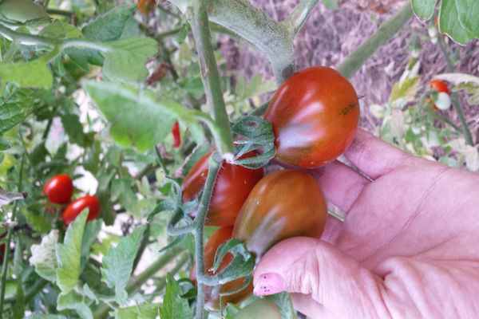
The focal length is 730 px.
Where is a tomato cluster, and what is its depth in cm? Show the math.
Position in the image: (287, 191)
Endpoints: (206, 304), (342, 76)
Span in the image = √((342 - 206)² + (304 - 76)²) = 265 px
Physical span ≈ 11.8 cm
Depth = focal length × physical span / span in the image = 730 × 11.8 / 265 = 32.5 cm
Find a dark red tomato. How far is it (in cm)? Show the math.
Position in the image: (313, 117)
Endpoints: (294, 165), (332, 68)
Span in the image = √((332 - 294)² + (165 - 68)²) = 104 px
Physical span ≈ 4.6 cm
Depth = focal length × physical span / span in the image = 730 × 4.6 / 104 = 32.3 cm
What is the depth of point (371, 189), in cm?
40.0
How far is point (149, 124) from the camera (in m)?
0.236
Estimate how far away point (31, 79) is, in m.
0.250
